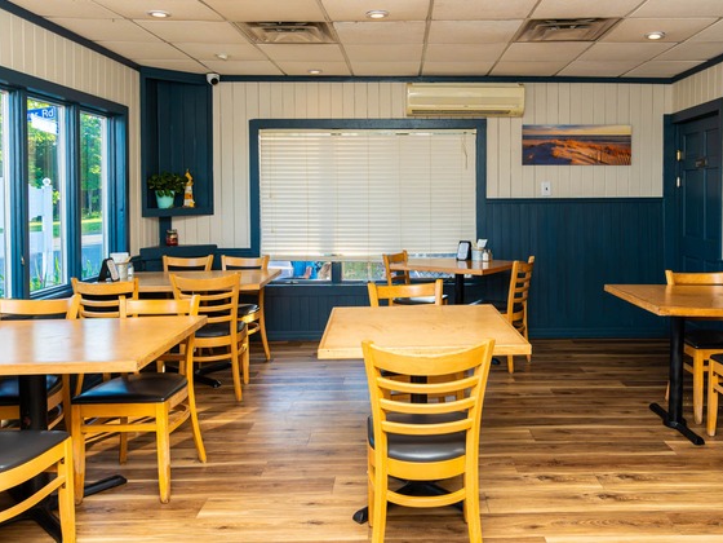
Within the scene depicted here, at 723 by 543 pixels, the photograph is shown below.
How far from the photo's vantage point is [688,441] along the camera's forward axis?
425cm

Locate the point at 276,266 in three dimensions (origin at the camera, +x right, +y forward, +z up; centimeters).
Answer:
(-86, 762, 5)

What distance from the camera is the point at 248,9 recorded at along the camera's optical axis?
4905 millimetres

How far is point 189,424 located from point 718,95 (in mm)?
5107

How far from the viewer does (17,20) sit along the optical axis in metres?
4.81

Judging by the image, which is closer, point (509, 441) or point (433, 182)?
point (509, 441)

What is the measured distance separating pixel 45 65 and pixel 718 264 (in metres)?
5.58

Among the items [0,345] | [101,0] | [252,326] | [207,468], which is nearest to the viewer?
[0,345]

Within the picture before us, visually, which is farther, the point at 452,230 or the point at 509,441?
the point at 452,230

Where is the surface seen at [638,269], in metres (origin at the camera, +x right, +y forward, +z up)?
(2.84, 7.46, 0.02)

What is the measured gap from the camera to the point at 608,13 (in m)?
4.89

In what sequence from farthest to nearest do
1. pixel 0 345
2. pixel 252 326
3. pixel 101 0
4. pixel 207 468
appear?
pixel 252 326, pixel 101 0, pixel 207 468, pixel 0 345

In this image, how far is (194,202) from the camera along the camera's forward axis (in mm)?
7378

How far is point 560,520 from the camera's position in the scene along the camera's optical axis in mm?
3231

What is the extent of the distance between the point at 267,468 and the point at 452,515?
1091 millimetres

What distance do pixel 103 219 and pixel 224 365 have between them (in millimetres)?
1653

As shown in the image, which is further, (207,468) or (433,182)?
(433,182)

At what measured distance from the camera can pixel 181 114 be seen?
24.1 ft

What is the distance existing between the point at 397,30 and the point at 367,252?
105 inches

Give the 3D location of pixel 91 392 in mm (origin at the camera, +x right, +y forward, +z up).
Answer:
(-1299, 3608, -581)

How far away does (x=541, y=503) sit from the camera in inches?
134

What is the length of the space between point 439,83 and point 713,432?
167 inches

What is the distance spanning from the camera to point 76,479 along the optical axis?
11.6 feet
